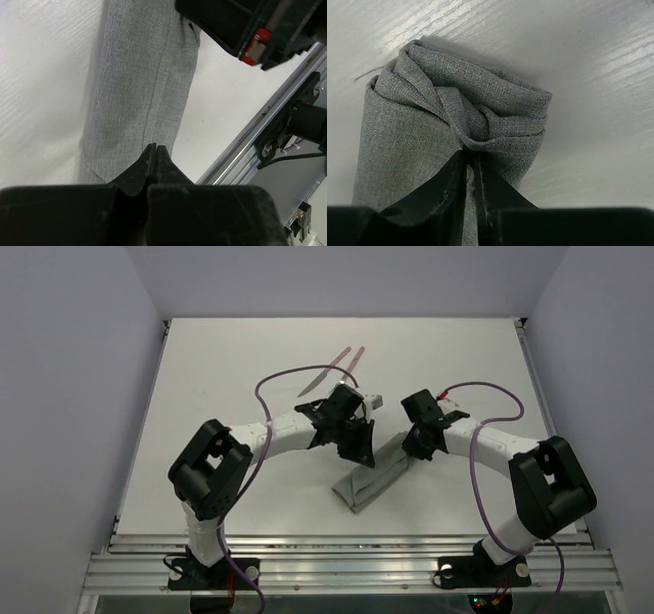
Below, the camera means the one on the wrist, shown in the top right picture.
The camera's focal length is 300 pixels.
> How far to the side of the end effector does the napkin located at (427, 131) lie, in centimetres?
left 2.1cm
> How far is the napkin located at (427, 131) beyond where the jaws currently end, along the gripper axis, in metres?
0.009m
